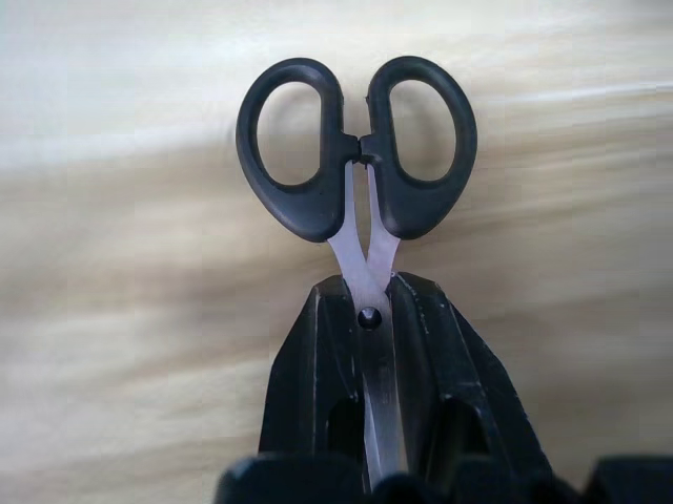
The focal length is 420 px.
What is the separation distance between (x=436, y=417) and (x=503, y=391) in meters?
0.012

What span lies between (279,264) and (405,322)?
0.057 meters

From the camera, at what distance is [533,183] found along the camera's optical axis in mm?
140

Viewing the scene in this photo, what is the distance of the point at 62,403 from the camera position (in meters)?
0.115

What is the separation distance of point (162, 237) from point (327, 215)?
63 mm

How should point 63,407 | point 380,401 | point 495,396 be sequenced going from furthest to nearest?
point 63,407, point 380,401, point 495,396

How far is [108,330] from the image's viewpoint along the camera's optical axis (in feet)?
0.398

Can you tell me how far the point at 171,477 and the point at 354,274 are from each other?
2.92 inches

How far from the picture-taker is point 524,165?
0.142 m

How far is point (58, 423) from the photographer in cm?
11.3

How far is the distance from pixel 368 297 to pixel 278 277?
4.1cm

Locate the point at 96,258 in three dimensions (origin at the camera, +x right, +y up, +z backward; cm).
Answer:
(-7.4, -0.1, -12.8)

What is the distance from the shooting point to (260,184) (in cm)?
9.9

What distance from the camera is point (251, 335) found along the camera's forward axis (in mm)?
121

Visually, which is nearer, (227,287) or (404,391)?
(404,391)

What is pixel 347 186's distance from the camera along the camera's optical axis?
0.100m

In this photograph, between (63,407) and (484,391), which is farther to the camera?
(63,407)

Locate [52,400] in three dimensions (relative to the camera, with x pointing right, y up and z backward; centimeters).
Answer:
(-7.9, -4.0, -11.5)

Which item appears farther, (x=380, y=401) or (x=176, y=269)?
(x=176, y=269)

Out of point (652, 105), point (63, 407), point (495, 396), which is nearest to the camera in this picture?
point (495, 396)

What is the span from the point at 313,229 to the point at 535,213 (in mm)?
82

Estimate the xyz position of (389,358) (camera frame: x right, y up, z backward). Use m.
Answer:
(0.012, -0.023, -0.091)

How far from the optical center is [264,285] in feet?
0.412
